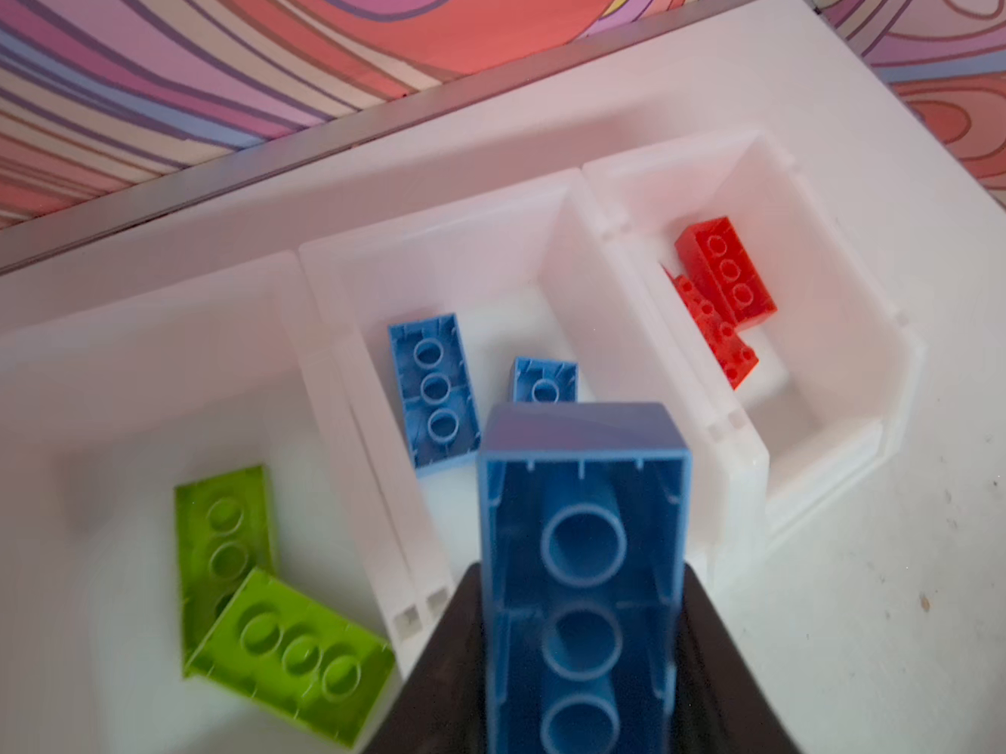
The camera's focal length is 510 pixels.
1. If a tool must reach the lime green brick at 282,651 from the side facing the red lego at 710,249, is that left or right, from the camera's view?
right
2. In top-left-origin pixel coordinates, is the y of the red lego at 710,249 minus the y of the blue brick at 569,689 positive or negative?
negative
3. Would turning the camera to the left make the red lego at 710,249 drift toward the edge of the frame?
yes
4. To bring the lime green brick at 282,651 horizontally closer to the blue brick at 569,689, is moving it leftward in the image the wrong way?
yes
5. If the image were displayed upside down on a monitor, which of the red lego at 710,249 or the blue brick at 569,689 would a viewer see further up the screen?
the blue brick
